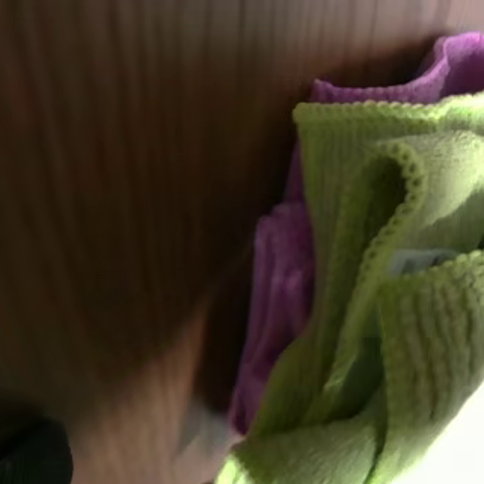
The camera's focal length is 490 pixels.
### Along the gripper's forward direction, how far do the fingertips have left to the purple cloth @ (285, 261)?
around 4.3 centimetres

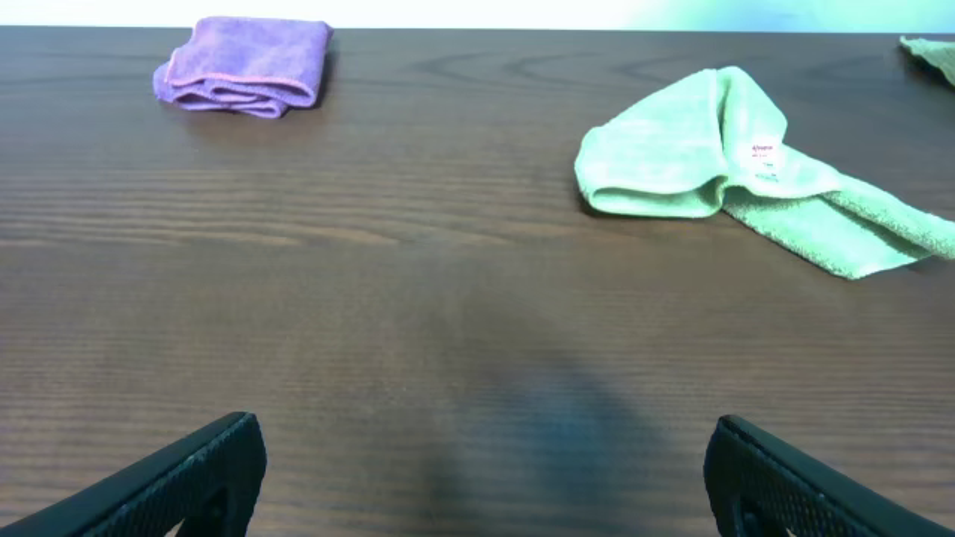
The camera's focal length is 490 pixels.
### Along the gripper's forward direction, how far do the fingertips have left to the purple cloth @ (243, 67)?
around 36.5 centimetres

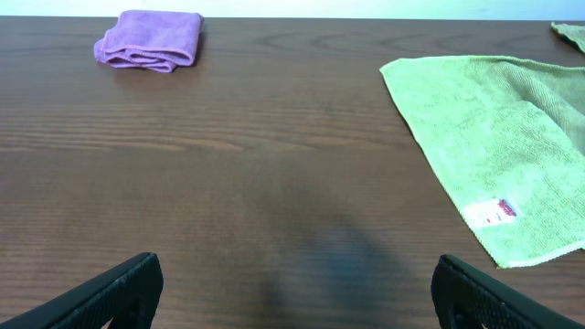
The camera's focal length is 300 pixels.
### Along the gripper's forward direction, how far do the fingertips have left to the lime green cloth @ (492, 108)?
around 29.3 centimetres

